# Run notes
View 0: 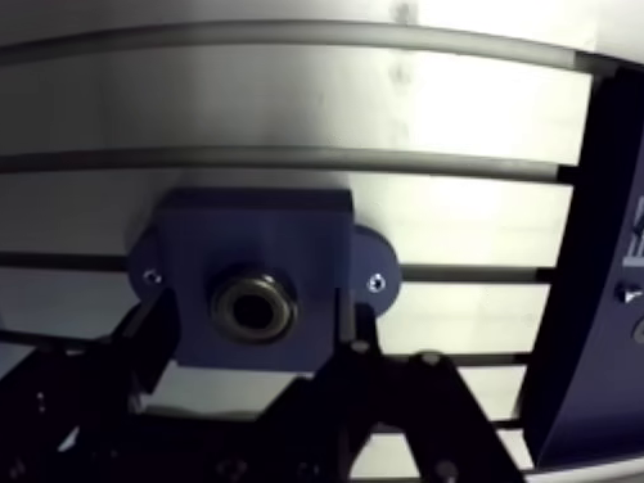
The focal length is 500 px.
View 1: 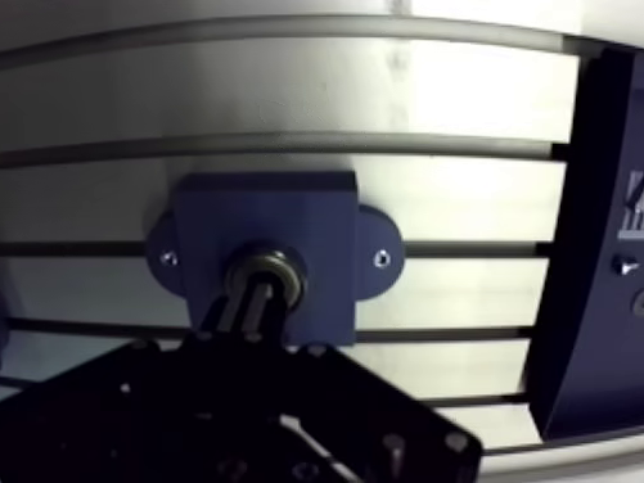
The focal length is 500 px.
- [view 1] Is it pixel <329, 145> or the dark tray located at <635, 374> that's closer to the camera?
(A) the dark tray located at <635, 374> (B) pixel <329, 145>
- (B)
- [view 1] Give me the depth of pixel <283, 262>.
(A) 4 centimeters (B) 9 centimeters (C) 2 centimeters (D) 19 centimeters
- (D)
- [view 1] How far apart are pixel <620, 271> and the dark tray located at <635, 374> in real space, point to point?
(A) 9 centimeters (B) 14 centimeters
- (A)
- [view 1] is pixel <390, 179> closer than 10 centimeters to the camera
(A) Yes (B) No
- (B)
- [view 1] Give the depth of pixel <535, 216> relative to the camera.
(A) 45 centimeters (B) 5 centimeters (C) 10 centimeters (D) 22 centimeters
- (D)
